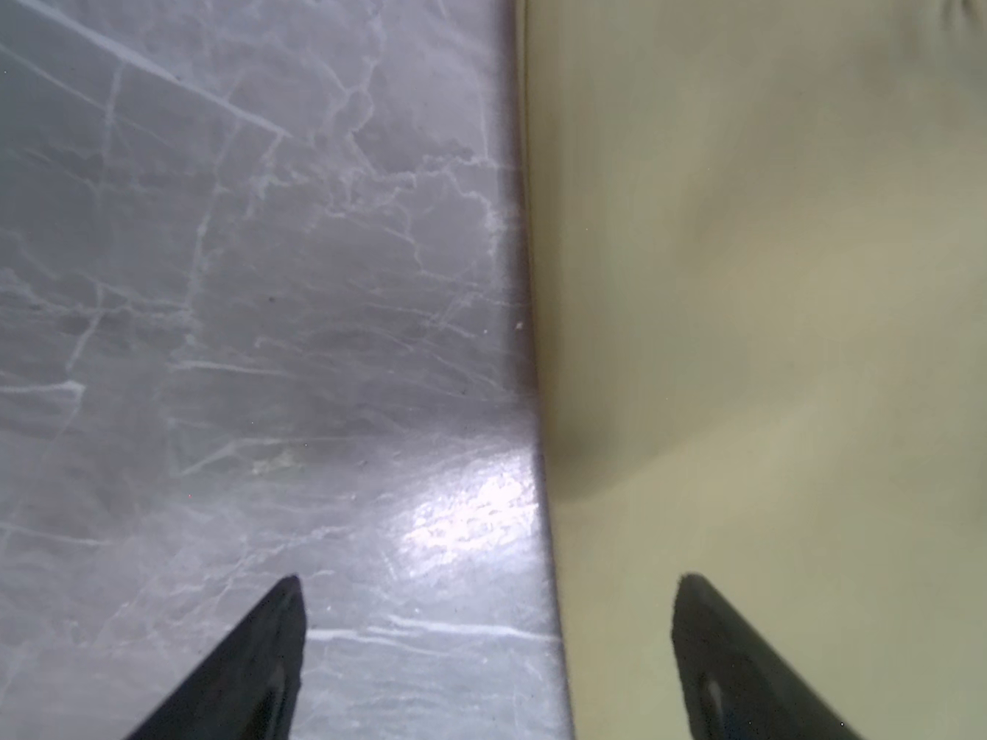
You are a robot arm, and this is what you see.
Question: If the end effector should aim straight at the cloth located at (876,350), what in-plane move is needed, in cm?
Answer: right by 10.0, then up by 2.5

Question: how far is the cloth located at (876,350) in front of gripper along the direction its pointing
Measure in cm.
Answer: 4.8

